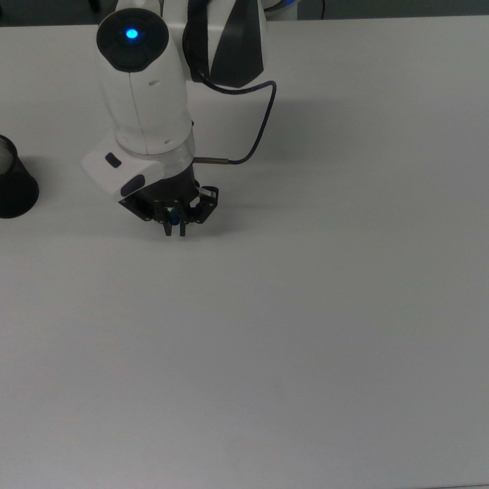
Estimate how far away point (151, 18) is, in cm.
58.6
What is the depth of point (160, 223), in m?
0.86
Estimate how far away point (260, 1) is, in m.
0.67
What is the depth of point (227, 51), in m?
0.65
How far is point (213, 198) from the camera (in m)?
0.81
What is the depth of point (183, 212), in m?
0.81
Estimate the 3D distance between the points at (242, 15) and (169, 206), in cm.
28.0
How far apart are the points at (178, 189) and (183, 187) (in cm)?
0.7
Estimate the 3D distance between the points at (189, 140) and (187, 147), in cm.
0.8
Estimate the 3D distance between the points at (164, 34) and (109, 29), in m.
0.05
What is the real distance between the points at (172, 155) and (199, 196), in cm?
13.1
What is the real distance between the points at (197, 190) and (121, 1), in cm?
24.8
